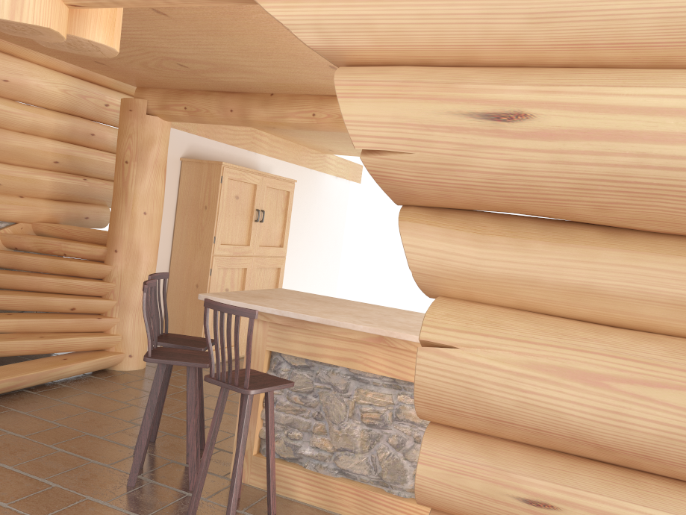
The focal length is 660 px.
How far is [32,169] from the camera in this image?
7.42 metres

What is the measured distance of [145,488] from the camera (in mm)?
4247

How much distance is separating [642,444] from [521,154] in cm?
97

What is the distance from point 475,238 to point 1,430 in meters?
4.21

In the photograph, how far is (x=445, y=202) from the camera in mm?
2374

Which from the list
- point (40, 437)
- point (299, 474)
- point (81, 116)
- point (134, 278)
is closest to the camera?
point (299, 474)

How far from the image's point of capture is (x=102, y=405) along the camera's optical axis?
582 cm

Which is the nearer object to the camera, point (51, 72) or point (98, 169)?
point (51, 72)

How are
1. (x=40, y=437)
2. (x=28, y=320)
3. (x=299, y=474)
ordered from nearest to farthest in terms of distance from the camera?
1. (x=299, y=474)
2. (x=40, y=437)
3. (x=28, y=320)

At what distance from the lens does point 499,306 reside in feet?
7.79

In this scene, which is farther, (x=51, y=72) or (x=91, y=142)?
(x=91, y=142)

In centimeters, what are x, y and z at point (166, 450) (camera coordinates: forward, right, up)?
(496, -133, -146)

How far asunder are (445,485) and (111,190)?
23.7 ft

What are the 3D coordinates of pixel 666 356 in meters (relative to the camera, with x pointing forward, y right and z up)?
(2.03, 0.99, -0.30)

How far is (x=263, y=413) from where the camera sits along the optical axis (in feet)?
14.9

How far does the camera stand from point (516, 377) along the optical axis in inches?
84.8

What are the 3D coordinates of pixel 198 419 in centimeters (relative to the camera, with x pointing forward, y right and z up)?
(456, -100, -112)

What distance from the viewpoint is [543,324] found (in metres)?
2.22

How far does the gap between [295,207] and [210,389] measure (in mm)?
4448

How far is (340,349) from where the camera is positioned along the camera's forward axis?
4.26m

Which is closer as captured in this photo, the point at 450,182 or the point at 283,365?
the point at 450,182

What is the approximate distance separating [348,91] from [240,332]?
6367mm

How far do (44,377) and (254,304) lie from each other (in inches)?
110
